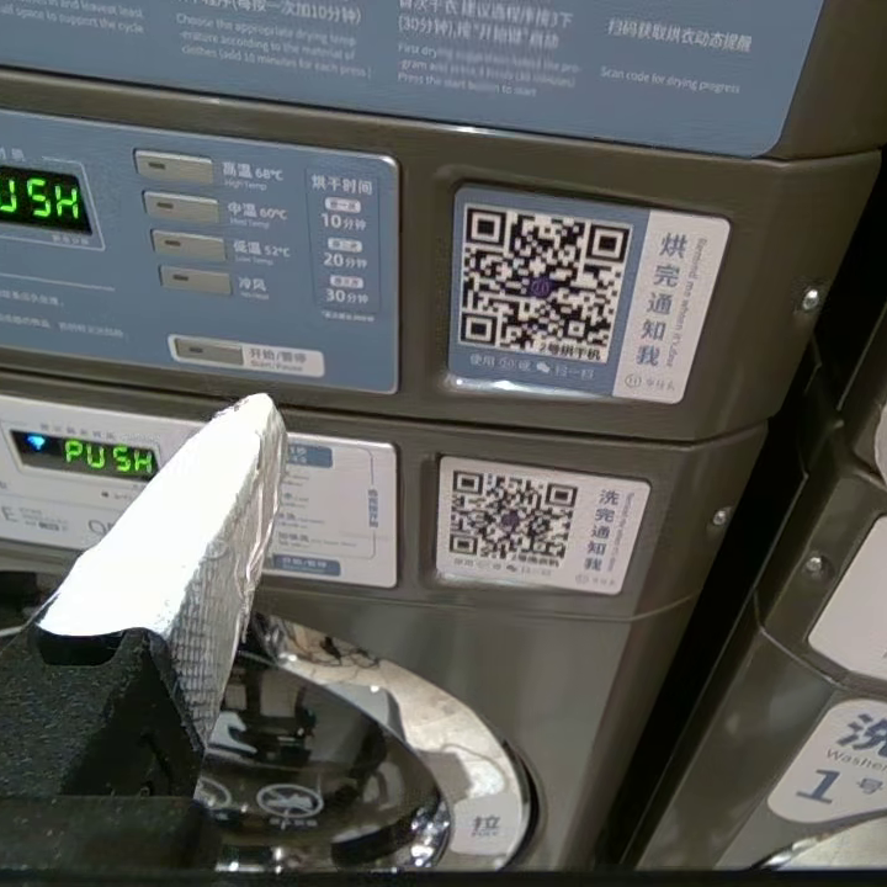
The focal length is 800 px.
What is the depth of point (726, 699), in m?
0.504
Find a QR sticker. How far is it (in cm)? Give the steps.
Location: (540, 260)
Endpoints: (461, 274), (621, 294)
Span in the image = √((621 - 461)² + (294 - 274)²) = 161 px
Actual span ≈ 6.2 cm
Depth = focal length × actual span / span in the image = 800 × 6.2 / 161 = 30.8 cm
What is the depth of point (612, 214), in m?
0.286
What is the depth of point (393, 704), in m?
0.535
